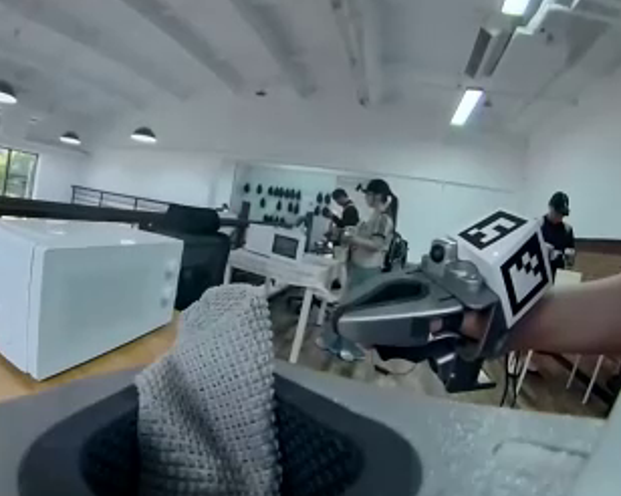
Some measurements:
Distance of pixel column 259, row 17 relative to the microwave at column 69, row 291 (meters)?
My estimate is 4.27 m.
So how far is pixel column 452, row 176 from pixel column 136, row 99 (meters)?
Looks like 7.21 m.
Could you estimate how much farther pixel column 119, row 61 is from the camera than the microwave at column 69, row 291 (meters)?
By about 3.69 m.
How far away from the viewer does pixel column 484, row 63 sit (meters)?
Looks like 2.70 m.
